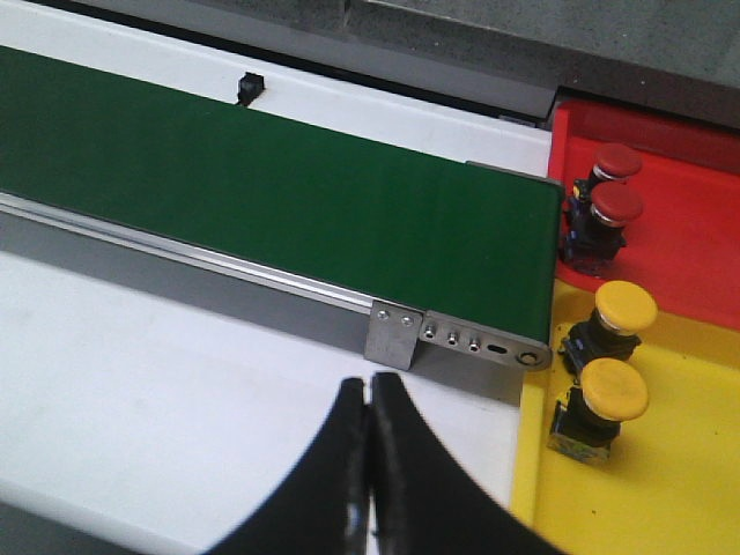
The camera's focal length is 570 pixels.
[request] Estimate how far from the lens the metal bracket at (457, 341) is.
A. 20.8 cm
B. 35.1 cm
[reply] B
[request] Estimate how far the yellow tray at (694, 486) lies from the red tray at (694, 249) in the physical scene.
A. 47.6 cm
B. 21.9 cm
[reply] B
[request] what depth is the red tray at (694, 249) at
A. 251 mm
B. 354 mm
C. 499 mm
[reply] C
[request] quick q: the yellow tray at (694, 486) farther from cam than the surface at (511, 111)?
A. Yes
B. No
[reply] B
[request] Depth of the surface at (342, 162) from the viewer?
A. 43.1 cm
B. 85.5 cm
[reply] A
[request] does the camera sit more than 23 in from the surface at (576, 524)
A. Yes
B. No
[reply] B
